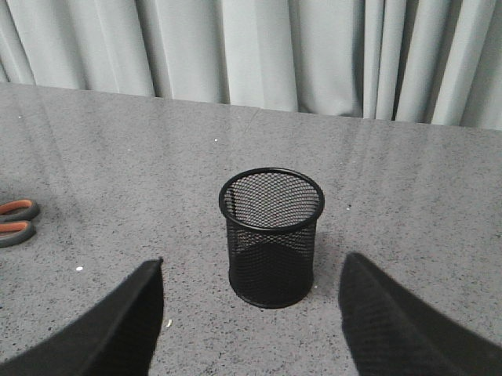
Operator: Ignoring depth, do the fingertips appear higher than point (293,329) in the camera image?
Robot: yes
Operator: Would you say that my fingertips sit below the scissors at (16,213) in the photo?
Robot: yes
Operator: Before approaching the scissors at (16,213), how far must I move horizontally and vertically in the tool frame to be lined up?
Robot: left by 27.2 cm, down by 12.4 cm
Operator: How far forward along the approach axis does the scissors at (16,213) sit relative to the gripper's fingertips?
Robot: 31.3 cm
